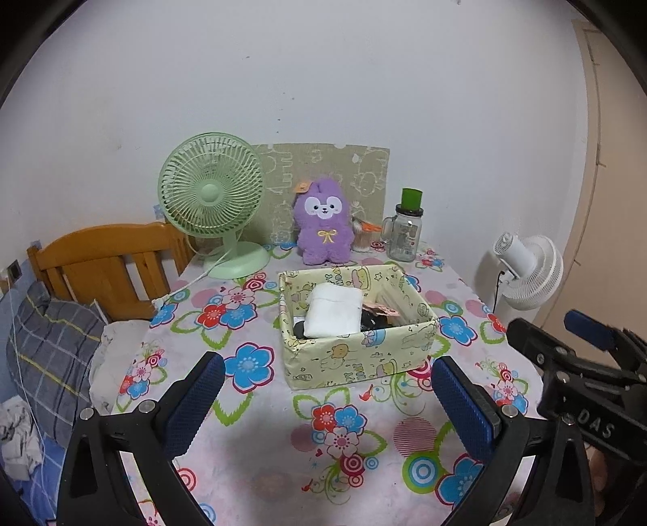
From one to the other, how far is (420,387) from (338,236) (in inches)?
15.25

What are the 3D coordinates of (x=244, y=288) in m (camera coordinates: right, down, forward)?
(-0.173, 0.011, 0.511)

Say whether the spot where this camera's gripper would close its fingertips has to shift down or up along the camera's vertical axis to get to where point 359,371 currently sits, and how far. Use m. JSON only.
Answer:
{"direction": "down", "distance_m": 0.080}

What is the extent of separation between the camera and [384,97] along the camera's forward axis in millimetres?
514

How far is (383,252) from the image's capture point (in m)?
0.673

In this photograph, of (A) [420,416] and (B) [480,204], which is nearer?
(A) [420,416]

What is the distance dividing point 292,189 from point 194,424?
25.08 inches

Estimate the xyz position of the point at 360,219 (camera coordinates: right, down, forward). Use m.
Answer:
(0.100, -0.182, 0.701)

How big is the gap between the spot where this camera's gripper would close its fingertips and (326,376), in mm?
185

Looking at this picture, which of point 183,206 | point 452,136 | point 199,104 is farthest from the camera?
point 452,136

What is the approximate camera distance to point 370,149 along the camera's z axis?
59.5 cm

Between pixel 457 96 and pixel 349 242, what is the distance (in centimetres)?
57.3

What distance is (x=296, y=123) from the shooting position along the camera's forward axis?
1.759ft

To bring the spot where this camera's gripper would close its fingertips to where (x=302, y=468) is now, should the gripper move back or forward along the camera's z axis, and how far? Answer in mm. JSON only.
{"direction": "forward", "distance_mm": 89}

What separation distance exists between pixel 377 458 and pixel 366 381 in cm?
11.5

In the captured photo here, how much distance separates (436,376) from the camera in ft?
0.335

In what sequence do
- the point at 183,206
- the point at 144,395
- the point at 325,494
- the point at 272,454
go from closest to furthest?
the point at 325,494 < the point at 272,454 < the point at 144,395 < the point at 183,206

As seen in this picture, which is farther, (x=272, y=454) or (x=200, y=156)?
(x=200, y=156)

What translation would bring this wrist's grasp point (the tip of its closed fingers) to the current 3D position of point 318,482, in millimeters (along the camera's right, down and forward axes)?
(-8, 181, 75)

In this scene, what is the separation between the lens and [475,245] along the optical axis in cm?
79.7

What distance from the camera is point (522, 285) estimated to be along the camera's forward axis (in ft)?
2.133

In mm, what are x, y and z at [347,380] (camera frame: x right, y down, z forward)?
(29, 130, 312)

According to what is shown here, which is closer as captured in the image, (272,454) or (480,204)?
(272,454)

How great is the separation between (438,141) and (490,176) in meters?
0.246

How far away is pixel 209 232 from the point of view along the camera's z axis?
1.497 ft

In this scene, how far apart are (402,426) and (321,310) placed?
18.5 cm

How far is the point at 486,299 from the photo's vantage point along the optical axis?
0.952 meters
